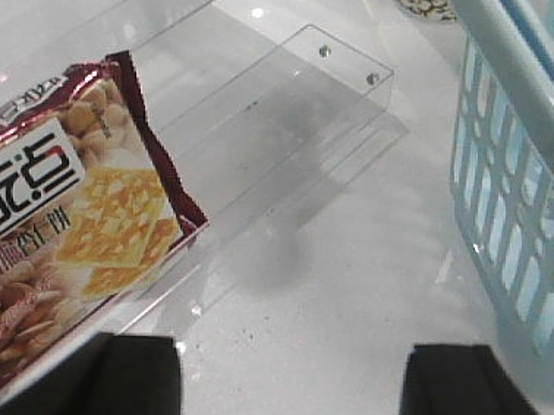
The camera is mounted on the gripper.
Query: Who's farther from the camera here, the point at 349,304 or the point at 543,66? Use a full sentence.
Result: Of the point at 349,304 and the point at 543,66, the more remote from the camera is the point at 349,304.
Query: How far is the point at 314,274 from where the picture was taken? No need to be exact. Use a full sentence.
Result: The point at 314,274 sits 43 cm from the camera.
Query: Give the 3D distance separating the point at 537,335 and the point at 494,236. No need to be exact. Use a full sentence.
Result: Going straight from the point at 537,335 to the point at 494,236 covers 6 cm.
